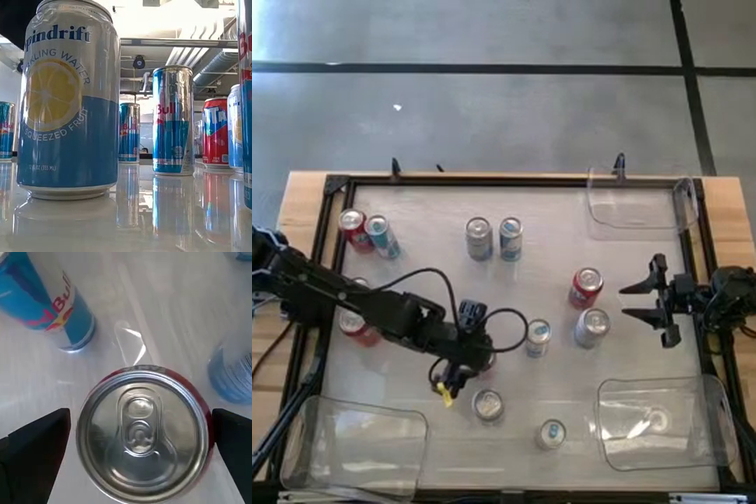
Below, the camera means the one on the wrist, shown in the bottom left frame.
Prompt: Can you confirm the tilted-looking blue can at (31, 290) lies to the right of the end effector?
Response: no

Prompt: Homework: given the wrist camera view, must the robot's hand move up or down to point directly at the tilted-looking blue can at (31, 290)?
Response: up

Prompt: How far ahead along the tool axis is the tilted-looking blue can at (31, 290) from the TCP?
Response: approx. 4.2 centimetres

